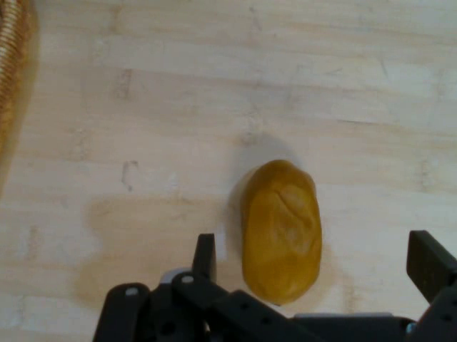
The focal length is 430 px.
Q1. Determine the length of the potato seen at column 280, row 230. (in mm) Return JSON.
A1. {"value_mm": 94}

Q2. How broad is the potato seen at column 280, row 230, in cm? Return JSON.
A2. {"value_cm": 5.0}

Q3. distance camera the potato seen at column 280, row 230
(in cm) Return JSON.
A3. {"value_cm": 26.5}

